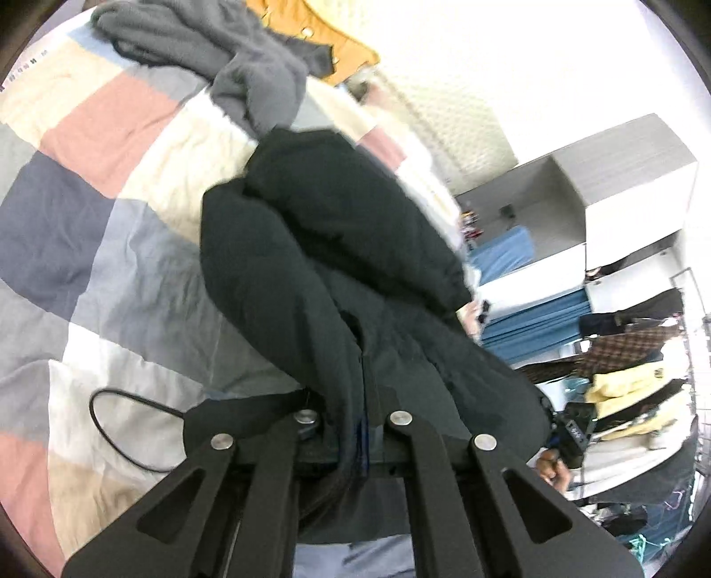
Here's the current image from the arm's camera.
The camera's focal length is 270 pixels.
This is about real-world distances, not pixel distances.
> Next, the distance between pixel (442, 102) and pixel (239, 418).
1.387 meters.
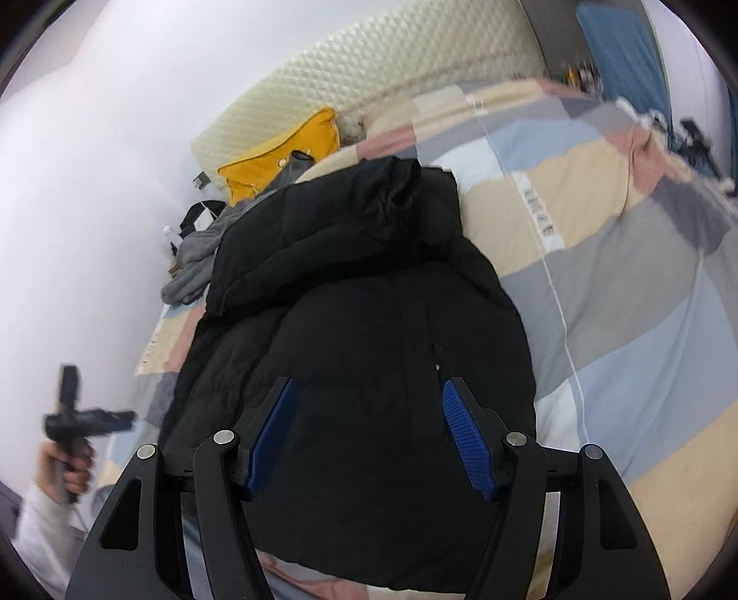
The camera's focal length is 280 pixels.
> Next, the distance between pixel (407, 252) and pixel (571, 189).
0.294 meters.
